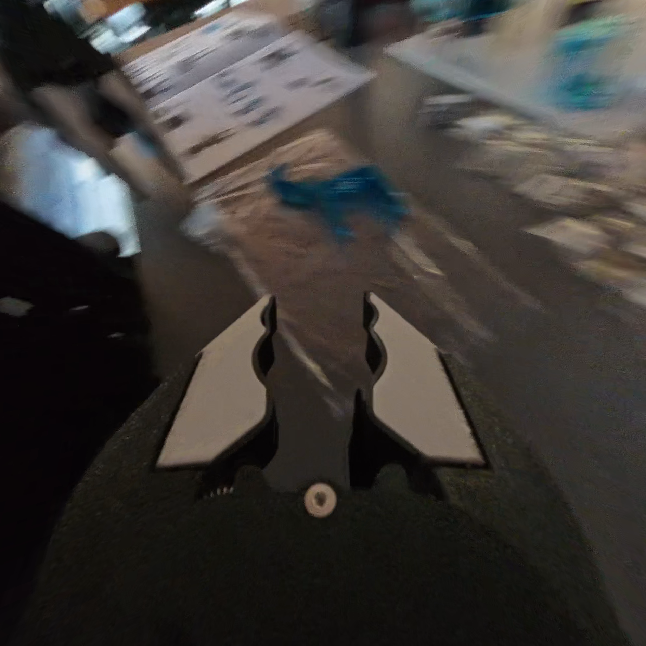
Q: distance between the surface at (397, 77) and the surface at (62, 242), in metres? 0.448 m
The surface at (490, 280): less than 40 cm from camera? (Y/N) Y
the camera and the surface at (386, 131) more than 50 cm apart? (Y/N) N
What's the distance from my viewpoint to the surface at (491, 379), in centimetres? 18.7 cm
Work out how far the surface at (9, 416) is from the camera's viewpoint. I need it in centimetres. 15.4 cm
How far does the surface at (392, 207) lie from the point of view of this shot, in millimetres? 263 mm
